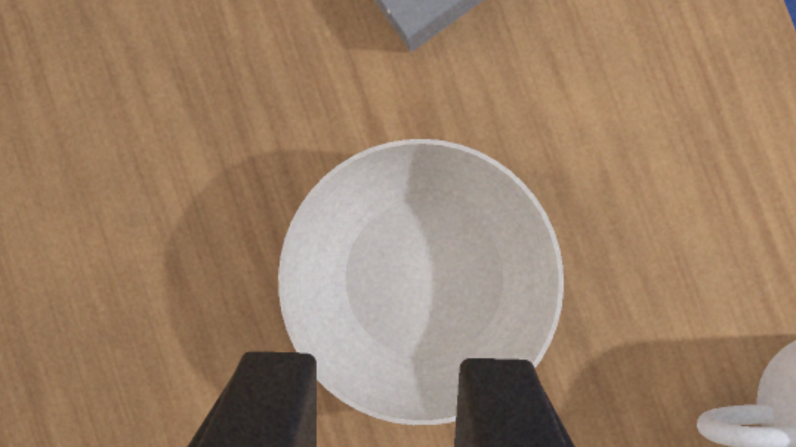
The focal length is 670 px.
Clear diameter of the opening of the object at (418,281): 13.8 cm
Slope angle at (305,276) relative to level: 59°
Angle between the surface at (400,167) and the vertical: 34°
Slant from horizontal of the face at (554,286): 77°
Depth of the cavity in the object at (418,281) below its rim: 4.2 cm
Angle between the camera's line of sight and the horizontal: 84°
